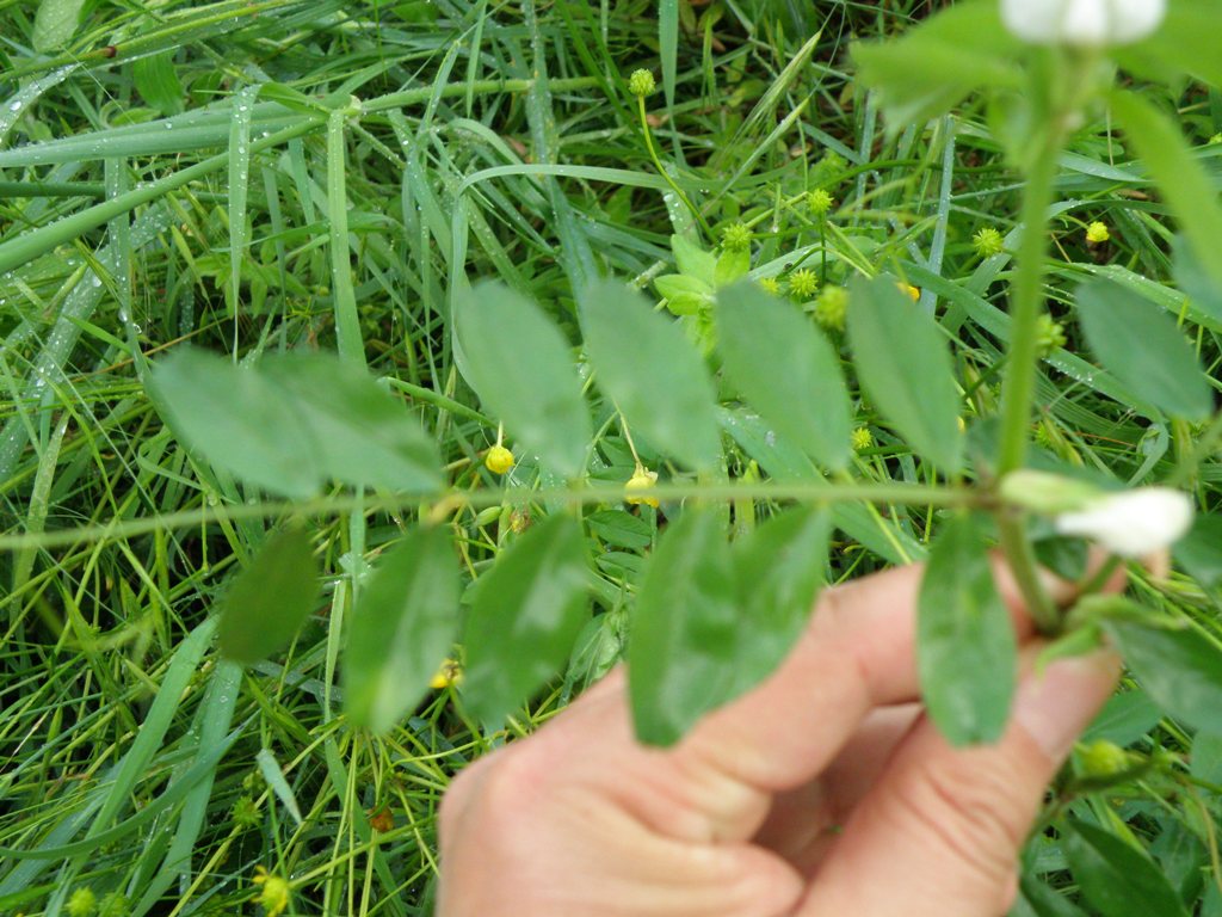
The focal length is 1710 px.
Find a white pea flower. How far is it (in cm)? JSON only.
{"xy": [1131, 519], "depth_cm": 21.0}
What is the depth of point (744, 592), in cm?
24.1
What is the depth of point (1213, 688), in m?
0.251
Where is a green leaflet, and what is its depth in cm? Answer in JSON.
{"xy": [966, 639], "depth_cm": 23.6}
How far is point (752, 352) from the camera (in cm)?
25.7
